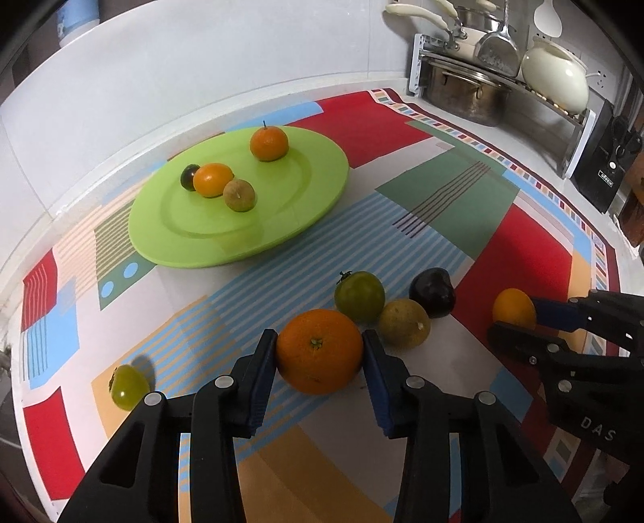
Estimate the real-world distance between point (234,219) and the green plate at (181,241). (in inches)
1.8 in
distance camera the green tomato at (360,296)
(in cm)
12.6 cm
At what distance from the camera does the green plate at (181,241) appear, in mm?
166 mm
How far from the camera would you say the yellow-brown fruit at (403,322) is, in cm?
11.5 cm
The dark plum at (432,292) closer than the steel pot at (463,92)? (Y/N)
Y
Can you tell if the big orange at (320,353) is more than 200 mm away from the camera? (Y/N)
N
